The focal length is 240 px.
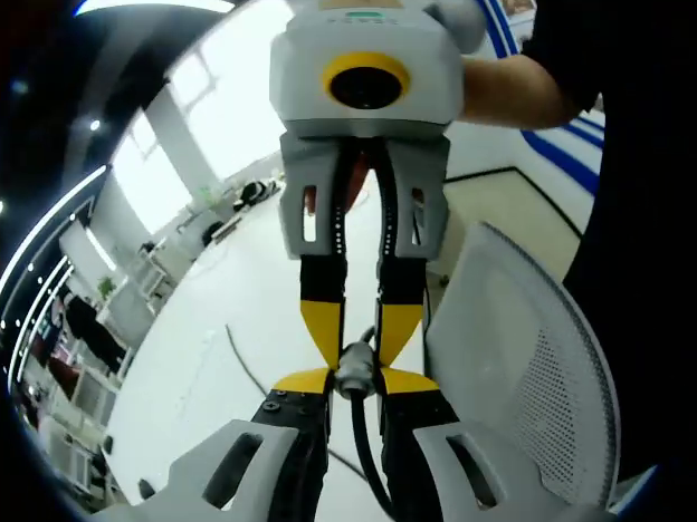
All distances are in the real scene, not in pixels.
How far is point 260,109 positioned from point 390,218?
7.976 feet

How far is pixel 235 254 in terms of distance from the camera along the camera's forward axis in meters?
0.95

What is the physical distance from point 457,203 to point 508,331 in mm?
2062

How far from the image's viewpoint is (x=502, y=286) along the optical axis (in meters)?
0.19

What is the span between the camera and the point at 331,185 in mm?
104

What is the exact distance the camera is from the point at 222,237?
4.021ft

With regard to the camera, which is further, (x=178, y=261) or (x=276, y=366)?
(x=178, y=261)

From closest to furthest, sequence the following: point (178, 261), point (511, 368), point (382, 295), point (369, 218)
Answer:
point (382, 295) → point (511, 368) → point (369, 218) → point (178, 261)

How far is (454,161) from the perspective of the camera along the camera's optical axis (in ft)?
6.77

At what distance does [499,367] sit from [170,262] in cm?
342.1

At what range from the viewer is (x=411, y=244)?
10.5 cm

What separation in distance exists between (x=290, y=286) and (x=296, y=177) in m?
0.55

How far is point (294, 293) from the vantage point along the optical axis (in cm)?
59.3

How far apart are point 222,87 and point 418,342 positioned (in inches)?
105.13

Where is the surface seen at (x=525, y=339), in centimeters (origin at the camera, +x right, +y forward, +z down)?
(15.3, 15.4, 6.9)

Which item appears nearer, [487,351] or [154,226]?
[487,351]

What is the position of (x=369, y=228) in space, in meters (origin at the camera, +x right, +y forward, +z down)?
(0.061, 0.694, -0.098)

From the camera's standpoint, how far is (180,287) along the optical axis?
982mm

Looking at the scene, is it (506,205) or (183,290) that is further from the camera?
(506,205)

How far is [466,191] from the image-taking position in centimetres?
205.1

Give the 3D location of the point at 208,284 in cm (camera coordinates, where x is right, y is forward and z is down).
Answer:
(-57.5, 84.3, 9.7)

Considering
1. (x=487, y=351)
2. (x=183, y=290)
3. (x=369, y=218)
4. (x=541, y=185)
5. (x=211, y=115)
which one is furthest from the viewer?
(x=211, y=115)

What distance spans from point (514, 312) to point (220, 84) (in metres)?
2.74
